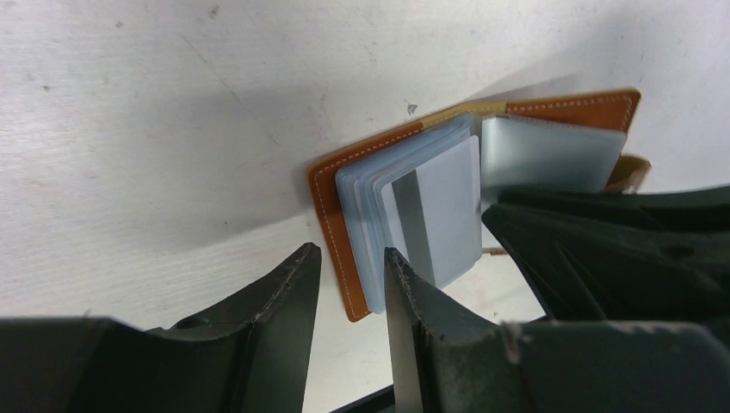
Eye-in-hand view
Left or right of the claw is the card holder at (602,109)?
Right
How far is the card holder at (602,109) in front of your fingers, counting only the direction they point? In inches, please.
2.6 inches
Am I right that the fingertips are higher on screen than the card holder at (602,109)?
No
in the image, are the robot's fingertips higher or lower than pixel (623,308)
Higher
